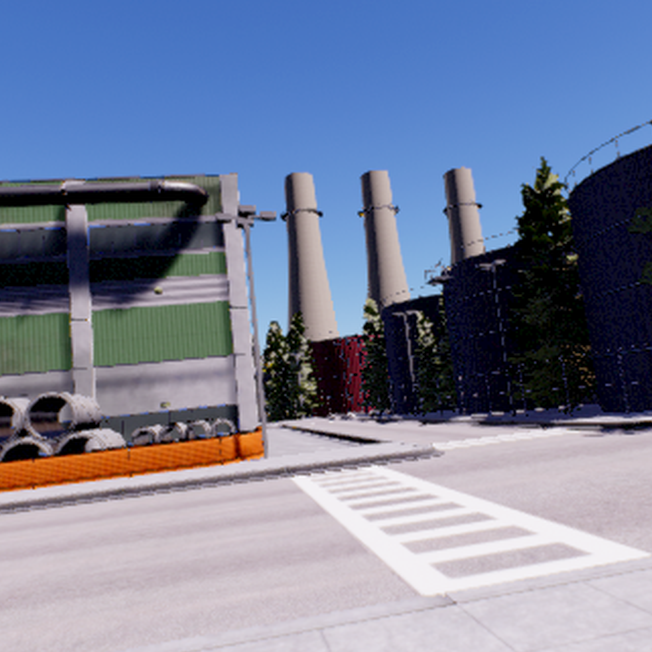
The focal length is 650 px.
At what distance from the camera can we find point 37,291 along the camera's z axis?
3386 centimetres

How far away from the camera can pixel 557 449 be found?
1986 centimetres

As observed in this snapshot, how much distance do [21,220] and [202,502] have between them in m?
23.5

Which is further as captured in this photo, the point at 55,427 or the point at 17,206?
the point at 17,206

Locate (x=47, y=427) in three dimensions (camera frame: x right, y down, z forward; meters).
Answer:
(-12.32, 4.48, 29.63)

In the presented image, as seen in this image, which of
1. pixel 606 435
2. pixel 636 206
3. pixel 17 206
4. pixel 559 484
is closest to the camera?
pixel 559 484

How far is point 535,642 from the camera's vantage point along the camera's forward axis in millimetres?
4815

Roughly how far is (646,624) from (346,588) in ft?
12.2

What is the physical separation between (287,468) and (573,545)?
537 inches

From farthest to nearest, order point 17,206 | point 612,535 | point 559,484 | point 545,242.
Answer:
point 545,242
point 17,206
point 559,484
point 612,535

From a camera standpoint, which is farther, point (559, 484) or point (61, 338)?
point (61, 338)

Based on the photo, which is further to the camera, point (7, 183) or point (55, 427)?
point (7, 183)

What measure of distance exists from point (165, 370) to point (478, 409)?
2668cm

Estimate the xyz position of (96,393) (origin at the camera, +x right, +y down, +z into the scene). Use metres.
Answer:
(-11.58, 3.36, 33.65)

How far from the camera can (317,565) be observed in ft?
29.5

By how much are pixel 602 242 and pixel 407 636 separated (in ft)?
102

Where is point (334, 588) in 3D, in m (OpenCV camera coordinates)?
(0.11, 3.11, 7.83)

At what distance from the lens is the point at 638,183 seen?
29908mm

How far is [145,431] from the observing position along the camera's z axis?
30.7m

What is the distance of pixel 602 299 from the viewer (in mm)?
33063

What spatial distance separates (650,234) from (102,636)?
29.4m

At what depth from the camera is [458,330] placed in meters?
52.4

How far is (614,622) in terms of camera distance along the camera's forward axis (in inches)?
197
